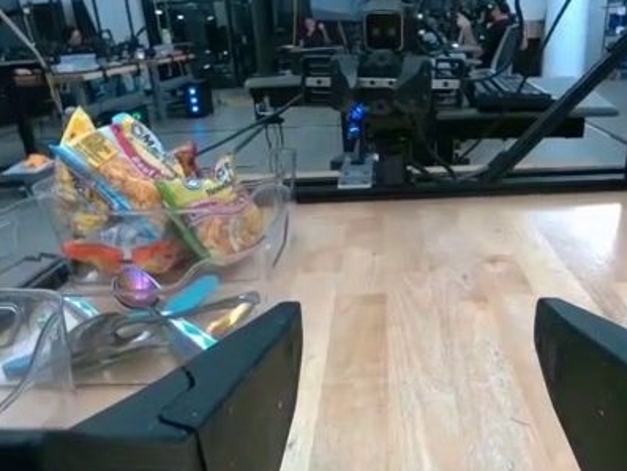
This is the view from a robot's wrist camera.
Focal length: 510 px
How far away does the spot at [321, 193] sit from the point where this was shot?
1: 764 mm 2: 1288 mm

1

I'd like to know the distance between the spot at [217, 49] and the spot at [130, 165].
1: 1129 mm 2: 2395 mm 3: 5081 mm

3

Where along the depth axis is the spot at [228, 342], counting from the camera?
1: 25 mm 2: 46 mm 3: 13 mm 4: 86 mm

4

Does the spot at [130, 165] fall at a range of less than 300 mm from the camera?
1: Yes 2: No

2

